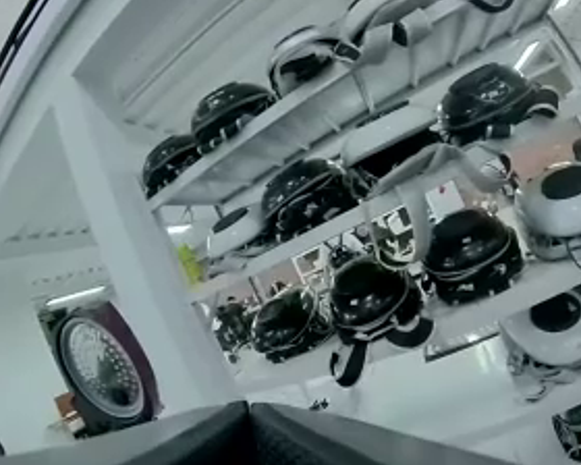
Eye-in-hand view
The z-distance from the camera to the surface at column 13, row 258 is 2.68m.
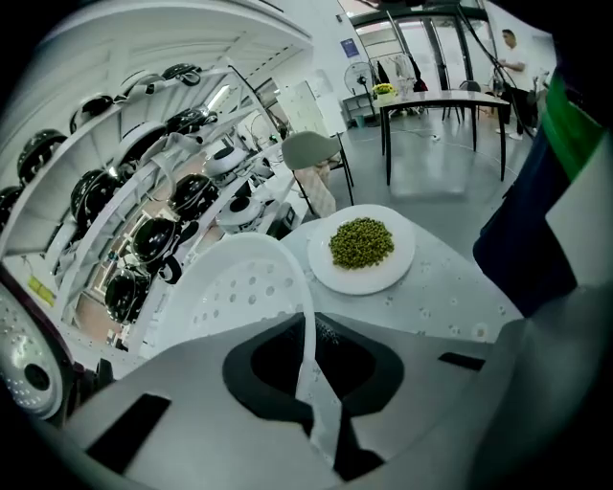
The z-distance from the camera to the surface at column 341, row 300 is 0.18m.
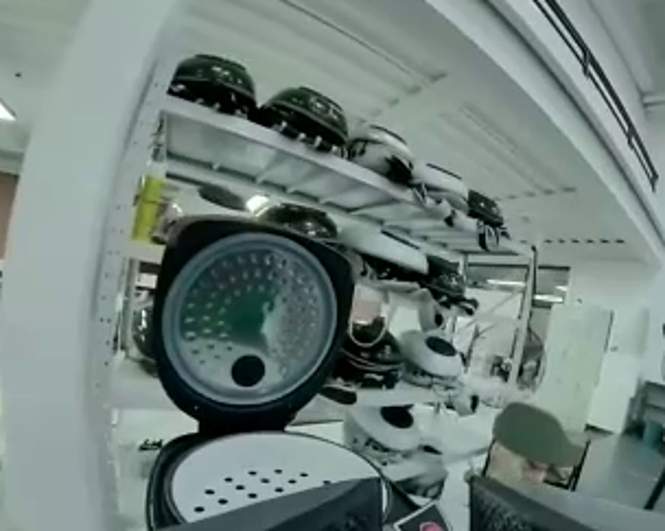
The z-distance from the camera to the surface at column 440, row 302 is 1.40m.
